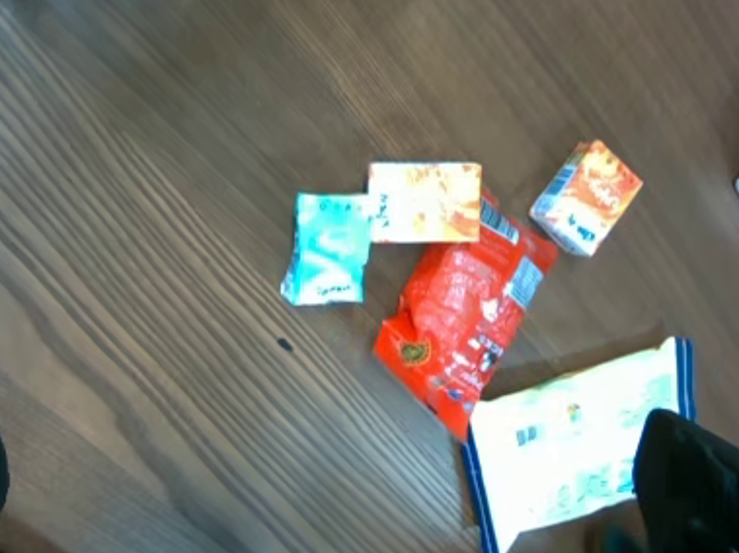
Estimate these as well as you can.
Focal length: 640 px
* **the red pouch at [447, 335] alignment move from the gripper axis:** 3.4 inches to the right, 7.3 inches down
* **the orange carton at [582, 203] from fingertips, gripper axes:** 7.6 inches to the right, 4.8 inches down, 14.0 inches forward
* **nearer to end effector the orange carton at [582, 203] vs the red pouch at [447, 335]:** the red pouch
